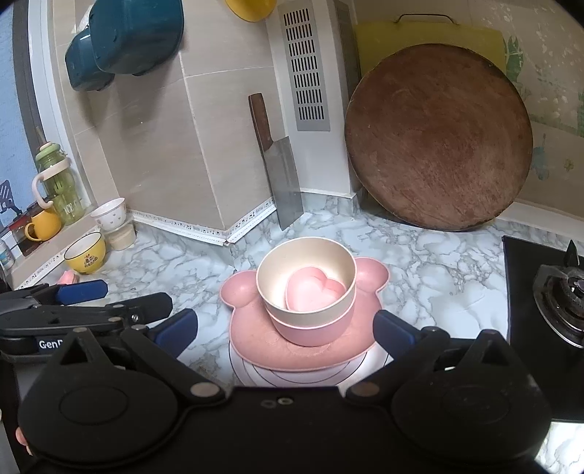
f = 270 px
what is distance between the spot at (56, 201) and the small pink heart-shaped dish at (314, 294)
It comes to 76.1 cm.
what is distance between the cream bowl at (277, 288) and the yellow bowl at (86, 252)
It comes to 53.6 cm.
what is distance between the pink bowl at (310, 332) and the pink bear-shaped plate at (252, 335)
It comes to 9.3 cm.
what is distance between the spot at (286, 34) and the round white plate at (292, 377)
It comes to 61.1 cm.
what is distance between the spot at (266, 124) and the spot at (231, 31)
It comes to 20.6 cm.
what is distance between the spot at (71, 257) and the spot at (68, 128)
It comes to 38.0 cm.
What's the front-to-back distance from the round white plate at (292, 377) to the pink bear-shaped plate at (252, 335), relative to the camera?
That's about 4.8 cm.
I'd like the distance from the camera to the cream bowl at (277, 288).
Around 32.8 cm.
